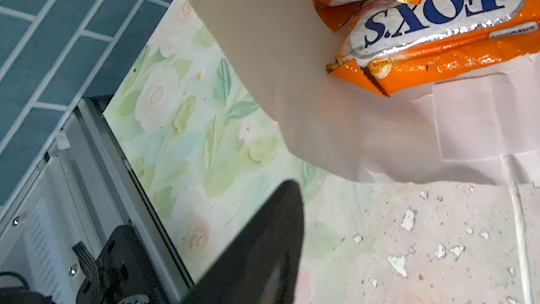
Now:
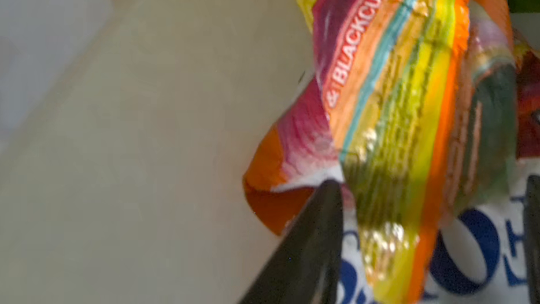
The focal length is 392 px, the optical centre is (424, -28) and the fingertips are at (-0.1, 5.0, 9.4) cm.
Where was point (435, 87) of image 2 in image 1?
out of view
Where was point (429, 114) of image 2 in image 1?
out of view
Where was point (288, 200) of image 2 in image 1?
[342, 10]
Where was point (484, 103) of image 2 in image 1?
out of view
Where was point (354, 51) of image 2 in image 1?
out of view
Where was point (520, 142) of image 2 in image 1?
out of view
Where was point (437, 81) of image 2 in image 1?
out of view
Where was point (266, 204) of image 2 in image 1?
[328, 13]
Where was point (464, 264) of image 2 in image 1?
[443, 10]
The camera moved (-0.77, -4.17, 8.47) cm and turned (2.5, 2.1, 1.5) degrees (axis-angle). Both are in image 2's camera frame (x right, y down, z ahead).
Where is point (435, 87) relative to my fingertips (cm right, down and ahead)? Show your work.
In image 1: out of view, so can't triangulate
Depth by eye ~ 8.8 cm
Right of the camera ~ 0.2 cm
Down from the camera ~ 2.4 cm
Offset = (right, down, depth) - fingertips = (0.2, 2.4, 8.8) - (-0.1, 5.0, 9.4) = (0.3, -2.6, -0.6) cm
Between the fingers? no
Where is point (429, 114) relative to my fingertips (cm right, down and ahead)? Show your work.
In image 1: out of view, so can't triangulate
Depth by eye ~ 8.7 cm
Right of the camera ~ 0.1 cm
Down from the camera ~ 2.9 cm
Offset = (right, down, depth) - fingertips = (0.1, 2.9, 8.7) - (-0.1, 5.0, 9.4) = (0.2, -2.1, -0.7) cm
Between the fingers? no
